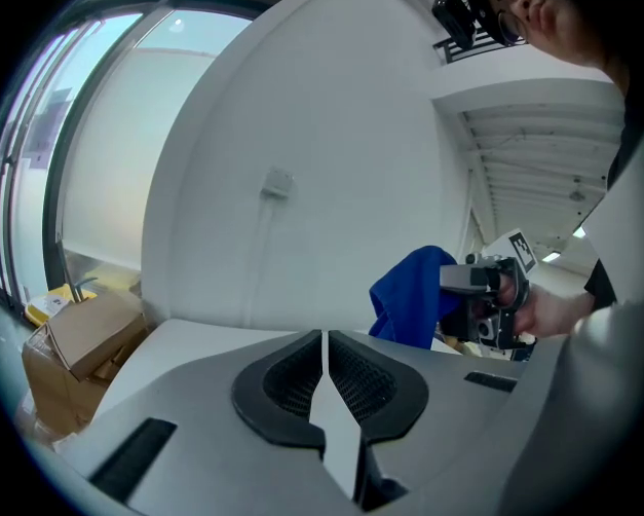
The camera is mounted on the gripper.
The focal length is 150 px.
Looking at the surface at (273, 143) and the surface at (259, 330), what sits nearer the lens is the surface at (273, 143).
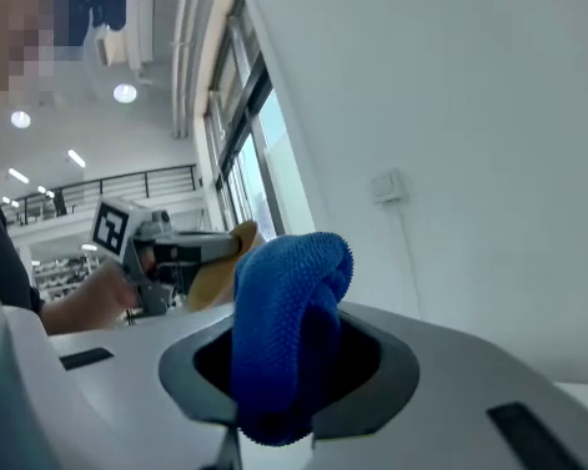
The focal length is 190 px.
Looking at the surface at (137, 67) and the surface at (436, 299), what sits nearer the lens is the surface at (436, 299).
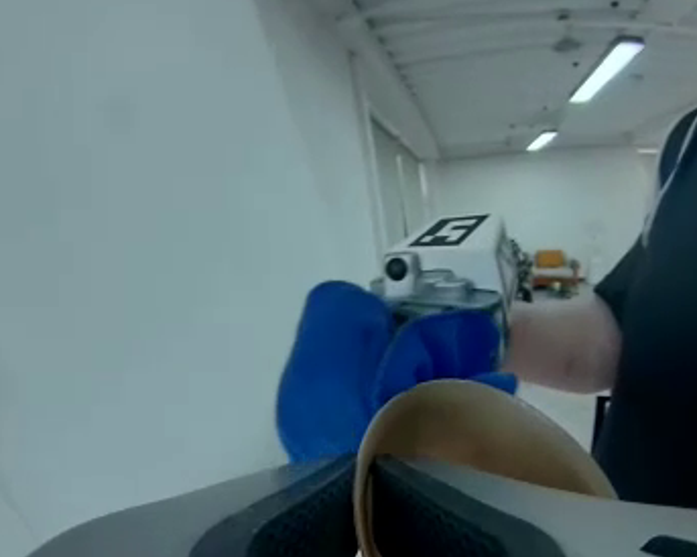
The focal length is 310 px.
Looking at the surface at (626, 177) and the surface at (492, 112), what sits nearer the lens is the surface at (492, 112).
